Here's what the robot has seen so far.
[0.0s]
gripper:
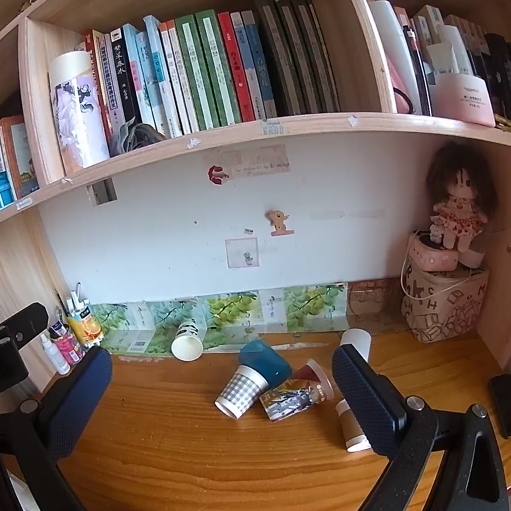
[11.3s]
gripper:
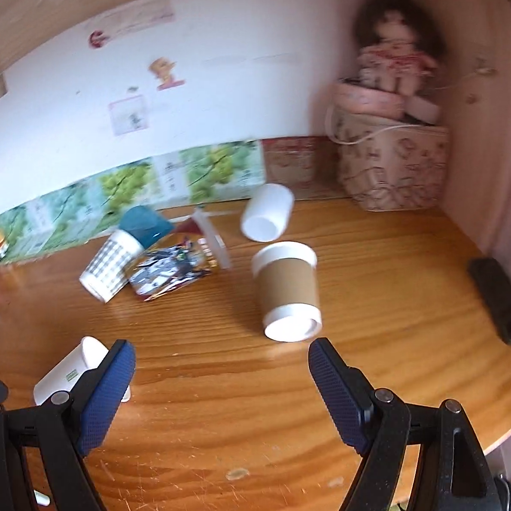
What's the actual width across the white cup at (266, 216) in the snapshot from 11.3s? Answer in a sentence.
The white cup at (266, 216) in the snapshot from 11.3s measures 68 mm across.
